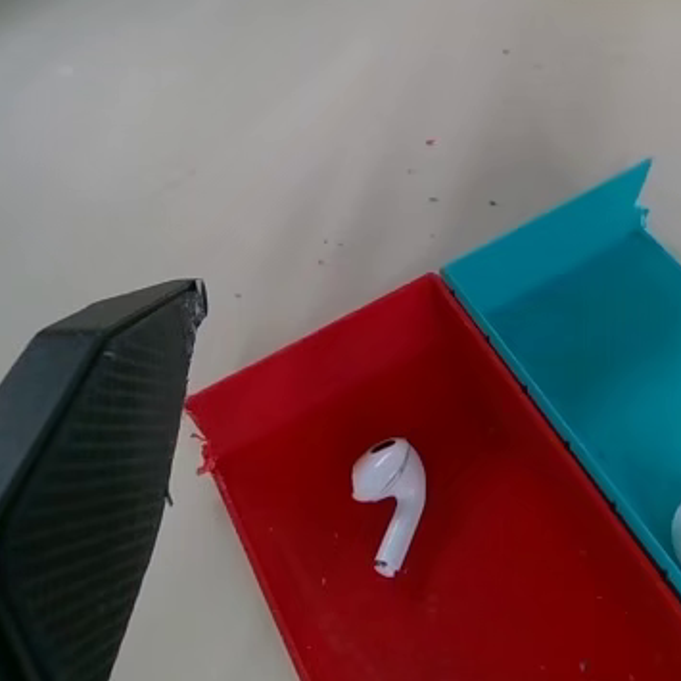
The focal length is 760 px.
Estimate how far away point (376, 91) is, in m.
0.301
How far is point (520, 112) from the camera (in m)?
0.290
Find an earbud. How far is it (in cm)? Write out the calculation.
Position in the image: (388, 472)
Opposite edges: (389, 440), (389, 576)
Size in pixels = 576 - 440 = 136 px
Physical size ≈ 3.3 cm
Distance from the camera = focal length * physical size / size in pixels = 760 * 3.3 / 136 = 18.4 cm
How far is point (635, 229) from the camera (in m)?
0.249
